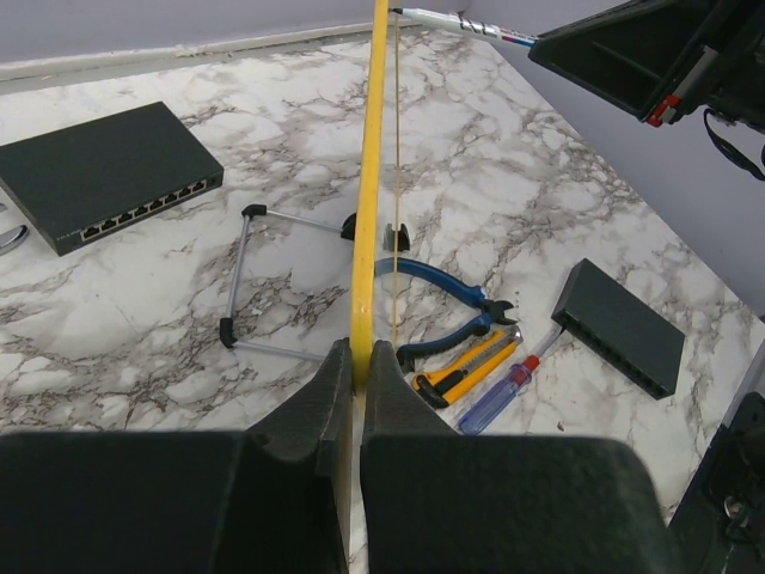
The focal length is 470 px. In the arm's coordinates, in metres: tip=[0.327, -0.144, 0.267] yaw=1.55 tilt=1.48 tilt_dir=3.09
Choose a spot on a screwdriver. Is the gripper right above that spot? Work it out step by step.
Screwdriver: at (493, 403)
Going straight down, the gripper lands at: (263, 497)
Gap right in the picture ≈ 0.200 m
Gap up in the picture ≈ 0.093 m
Picture right, in the arm's axes = (cos(yaw), sin(yaw)) = (cos(1.55), sin(1.55)) = (0.021, 1.000)
Picture up, in the arm's axes = (-sin(yaw), cos(yaw)) = (-1.000, 0.021)
Move = gap right * picture right + gap up * picture up = 0.200 * (0.021, 1.000) + 0.093 * (-1.000, 0.021) = (-0.089, 0.202) m
Goal = tip + move = (0.327, -0.144) + (-0.089, 0.202) = (0.238, 0.058) m
Length of the move = sqrt((-0.089)^2 + 0.202^2) = 0.221 m
Lined up (within 0.02 m)? 0.221 >= 0.02, so no
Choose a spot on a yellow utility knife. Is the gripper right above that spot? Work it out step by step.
Yellow utility knife: at (445, 385)
Going straight down, the gripper lands at: (263, 497)
Gap right in the picture ≈ 0.147 m
Gap up in the picture ≈ 0.101 m
Picture right, in the arm's axes = (cos(yaw), sin(yaw)) = (cos(1.55), sin(1.55)) = (0.021, 1.000)
Picture up, in the arm's axes = (-sin(yaw), cos(yaw)) = (-1.000, 0.021)
Move = gap right * picture right + gap up * picture up = 0.147 * (0.021, 1.000) + 0.101 * (-1.000, 0.021) = (-0.098, 0.149) m
Goal = tip + move = (0.327, -0.144) + (-0.098, 0.149) = (0.229, 0.005) m
Length of the move = sqrt((-0.098)^2 + 0.149^2) = 0.178 m
Lined up (within 0.02 m)? 0.178 >= 0.02, so no
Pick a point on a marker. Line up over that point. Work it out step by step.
Marker: at (452, 23)
Going straight down, the gripper lands at: (263, 497)
Gap right in the picture ≈ 0.051 m
Gap up in the picture ≈ 0.239 m
Picture right, in the arm's axes = (cos(yaw), sin(yaw)) = (cos(1.55), sin(1.55)) = (0.021, 1.000)
Picture up, in the arm's axes = (-sin(yaw), cos(yaw)) = (-1.000, 0.021)
Move = gap right * picture right + gap up * picture up = 0.051 * (0.021, 1.000) + 0.239 * (-1.000, 0.021) = (-0.238, 0.056) m
Goal = tip + move = (0.327, -0.144) + (-0.238, 0.056) = (0.089, -0.088) m
Length of the move = sqrt((-0.238)^2 + 0.056^2) = 0.244 m
Lined up before moving (within 0.02 m)? 0.244 >= 0.02, so no
